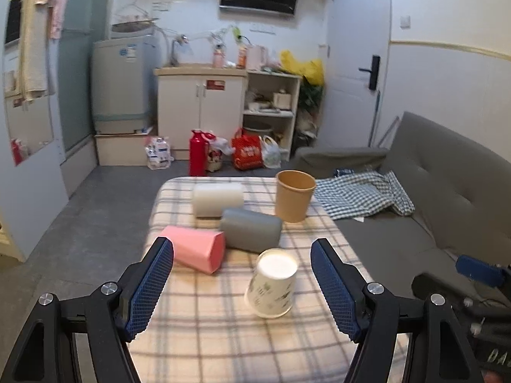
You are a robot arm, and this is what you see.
Teleop here, how wide is the brown paper cup at pixel (287,200) so I can set the jaws in millimeters? Format: JSON -> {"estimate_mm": 74}
Measure how far the checked cloth at pixel (353,195) and the brown paper cup at pixel (287,200) are from each other. (Unit: millimeters) Format: JSON -> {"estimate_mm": 638}
Tell me how long the brown paper cup at pixel (287,200) is, end to end. (Unit: millimeters) Format: JSON -> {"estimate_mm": 117}
